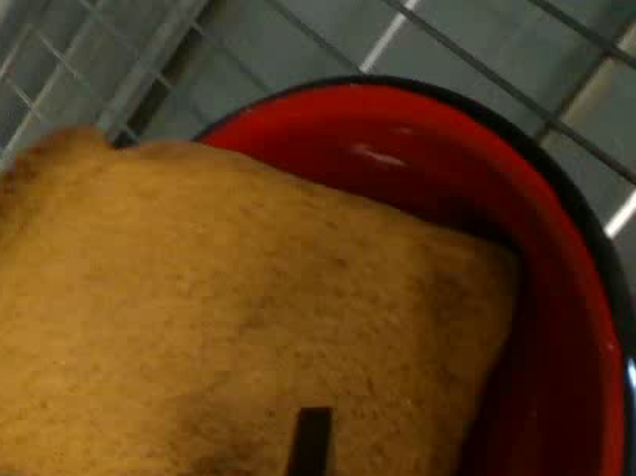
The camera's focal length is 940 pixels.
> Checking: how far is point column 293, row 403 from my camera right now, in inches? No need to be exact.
9
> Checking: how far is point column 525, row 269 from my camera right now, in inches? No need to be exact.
9
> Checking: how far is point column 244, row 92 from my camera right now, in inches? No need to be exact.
14
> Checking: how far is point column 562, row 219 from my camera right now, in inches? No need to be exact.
7
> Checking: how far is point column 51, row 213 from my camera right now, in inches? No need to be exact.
9
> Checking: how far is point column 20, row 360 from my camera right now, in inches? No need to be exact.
9
